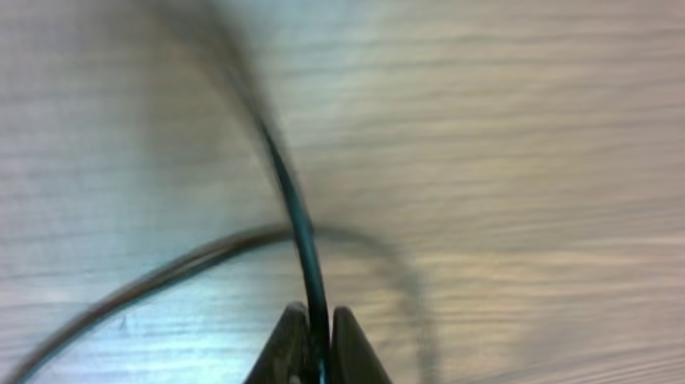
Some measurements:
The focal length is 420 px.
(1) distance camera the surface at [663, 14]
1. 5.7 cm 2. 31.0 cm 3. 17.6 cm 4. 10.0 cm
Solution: 3
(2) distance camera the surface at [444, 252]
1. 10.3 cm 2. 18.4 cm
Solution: 2
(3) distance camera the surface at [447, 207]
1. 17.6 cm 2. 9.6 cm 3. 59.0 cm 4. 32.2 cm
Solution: 1
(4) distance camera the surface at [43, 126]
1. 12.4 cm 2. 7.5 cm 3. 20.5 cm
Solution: 1
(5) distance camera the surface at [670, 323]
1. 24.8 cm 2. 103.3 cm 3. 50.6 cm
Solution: 1
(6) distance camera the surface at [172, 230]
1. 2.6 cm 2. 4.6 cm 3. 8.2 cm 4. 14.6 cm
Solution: 4
